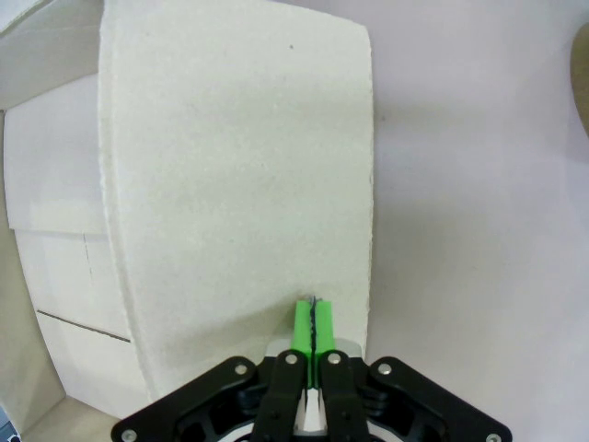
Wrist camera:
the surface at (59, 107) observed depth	21 centimeters.
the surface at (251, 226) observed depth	13 centimeters.
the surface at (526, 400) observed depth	19 centimeters.
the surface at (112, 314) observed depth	25 centimeters.
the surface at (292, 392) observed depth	8 centimeters.
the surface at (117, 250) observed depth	10 centimeters.
